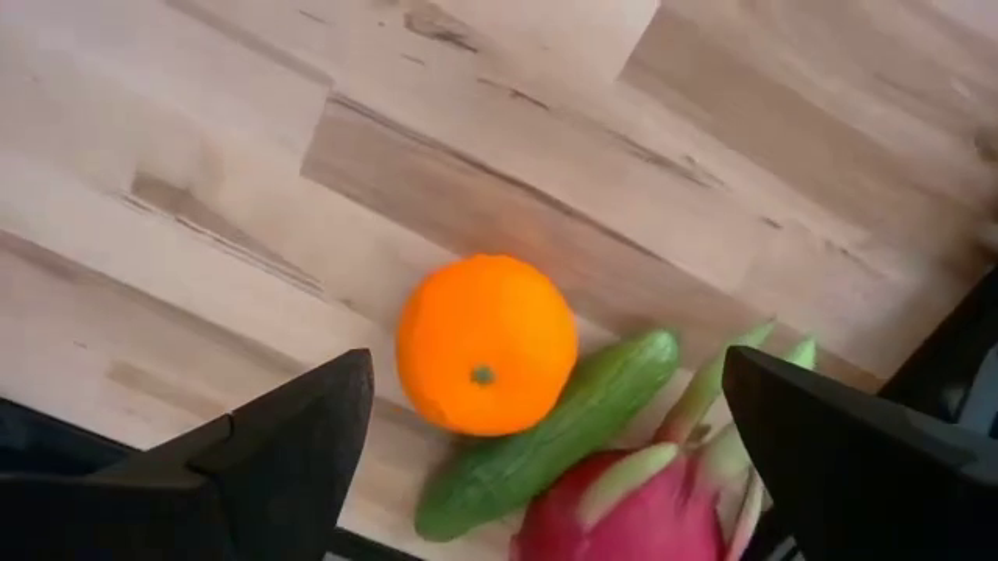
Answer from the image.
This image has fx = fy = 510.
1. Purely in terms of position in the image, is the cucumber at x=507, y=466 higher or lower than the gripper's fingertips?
Lower
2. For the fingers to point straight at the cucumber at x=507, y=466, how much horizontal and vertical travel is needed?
Left 0.011m, then down 0.110m
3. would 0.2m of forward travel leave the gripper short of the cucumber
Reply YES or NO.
NO
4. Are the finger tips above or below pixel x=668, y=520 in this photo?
Above
